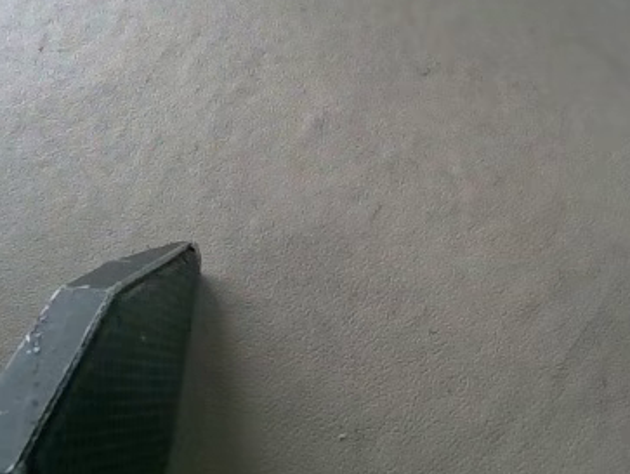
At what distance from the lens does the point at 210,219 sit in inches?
4.43

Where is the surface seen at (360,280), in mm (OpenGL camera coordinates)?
(7, -7, -107)

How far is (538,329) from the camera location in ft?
0.337

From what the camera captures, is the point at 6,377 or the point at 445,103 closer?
the point at 6,377

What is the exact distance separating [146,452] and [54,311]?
0.76 inches

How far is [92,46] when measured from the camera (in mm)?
134

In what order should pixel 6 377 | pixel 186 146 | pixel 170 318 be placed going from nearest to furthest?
1. pixel 6 377
2. pixel 170 318
3. pixel 186 146

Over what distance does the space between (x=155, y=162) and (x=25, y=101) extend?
0.028 metres

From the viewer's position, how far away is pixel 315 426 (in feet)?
0.310

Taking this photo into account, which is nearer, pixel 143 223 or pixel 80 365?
pixel 80 365

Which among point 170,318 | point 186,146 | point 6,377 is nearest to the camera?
point 6,377

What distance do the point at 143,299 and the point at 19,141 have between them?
2.07 inches

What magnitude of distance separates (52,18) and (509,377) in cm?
11.0

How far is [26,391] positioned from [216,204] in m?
0.054

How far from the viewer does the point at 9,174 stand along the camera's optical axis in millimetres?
116

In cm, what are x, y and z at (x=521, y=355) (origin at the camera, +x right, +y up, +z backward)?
(3.1, -1.8, -10.0)

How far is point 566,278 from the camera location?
0.107m

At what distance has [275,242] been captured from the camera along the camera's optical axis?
111mm

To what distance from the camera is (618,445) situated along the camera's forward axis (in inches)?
3.65

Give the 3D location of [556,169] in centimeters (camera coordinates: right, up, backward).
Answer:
(4.3, 1.2, -12.0)

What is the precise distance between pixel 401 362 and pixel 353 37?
71 millimetres

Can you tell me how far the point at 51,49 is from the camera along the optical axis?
0.436 feet

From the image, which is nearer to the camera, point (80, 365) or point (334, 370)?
point (80, 365)
